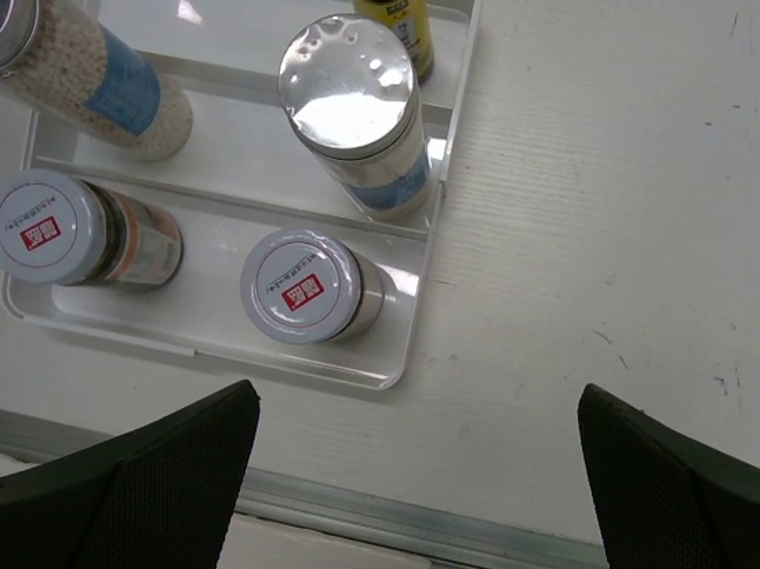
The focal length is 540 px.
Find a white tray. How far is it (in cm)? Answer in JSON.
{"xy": [220, 44], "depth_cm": 37.2}
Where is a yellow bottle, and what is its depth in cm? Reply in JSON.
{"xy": [406, 18], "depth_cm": 28.5}
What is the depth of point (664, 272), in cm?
36.7
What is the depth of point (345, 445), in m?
0.379
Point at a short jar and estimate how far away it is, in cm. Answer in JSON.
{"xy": [69, 230], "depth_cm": 28.2}
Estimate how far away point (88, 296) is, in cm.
38.1
